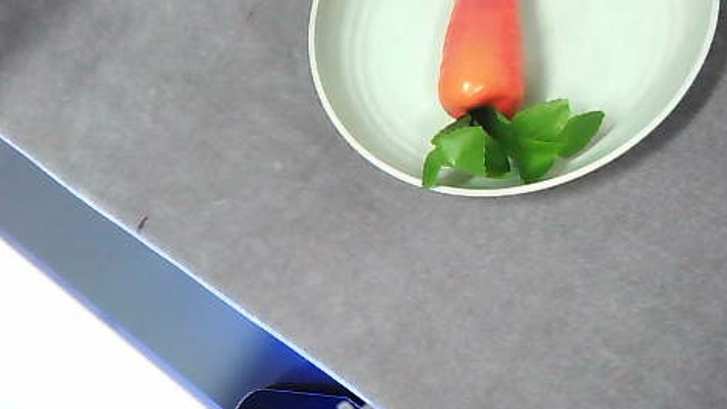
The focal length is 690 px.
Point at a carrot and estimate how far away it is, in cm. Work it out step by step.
Position in the image: (485, 45)
Endpoints: (449, 22), (519, 22)
Size in pixels = 519 - 449 = 70 px
Real size ≈ 3.3 cm
Depth = focal length · real size / size in pixels = 690 · 3.3 / 70 = 32.5 cm
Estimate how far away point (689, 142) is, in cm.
33.0
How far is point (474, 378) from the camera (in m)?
0.333
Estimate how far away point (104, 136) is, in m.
0.423
